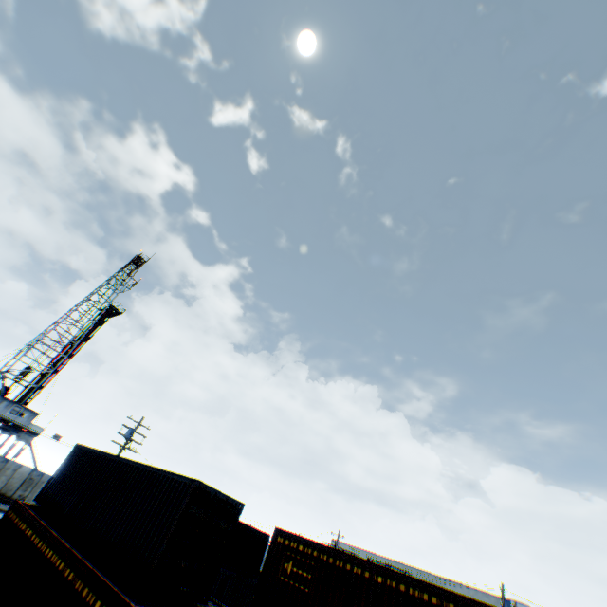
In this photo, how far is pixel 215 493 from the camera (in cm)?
1116

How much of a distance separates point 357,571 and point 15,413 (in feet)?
135

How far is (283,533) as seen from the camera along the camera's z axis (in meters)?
15.8

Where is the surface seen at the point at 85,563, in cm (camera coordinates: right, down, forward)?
(-662, 791, 923)

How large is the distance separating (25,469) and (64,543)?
31391 millimetres

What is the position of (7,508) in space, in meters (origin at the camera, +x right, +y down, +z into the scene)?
(-28.08, 19.45, 28.75)

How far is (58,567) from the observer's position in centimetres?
982

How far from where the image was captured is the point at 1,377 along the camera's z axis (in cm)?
3681

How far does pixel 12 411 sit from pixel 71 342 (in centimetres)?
1361

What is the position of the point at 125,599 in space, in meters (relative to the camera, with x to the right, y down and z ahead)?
(-4.48, 7.46, 7.64)

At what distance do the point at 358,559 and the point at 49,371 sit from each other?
45378 millimetres

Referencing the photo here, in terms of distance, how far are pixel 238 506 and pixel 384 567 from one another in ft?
21.8

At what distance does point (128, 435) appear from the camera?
2464cm

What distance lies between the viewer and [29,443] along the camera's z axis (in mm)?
36062

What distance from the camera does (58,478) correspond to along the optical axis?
1641 cm

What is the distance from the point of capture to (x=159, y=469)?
12320 mm

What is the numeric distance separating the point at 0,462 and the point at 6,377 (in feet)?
36.6

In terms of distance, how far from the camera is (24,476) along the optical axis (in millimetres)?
31734
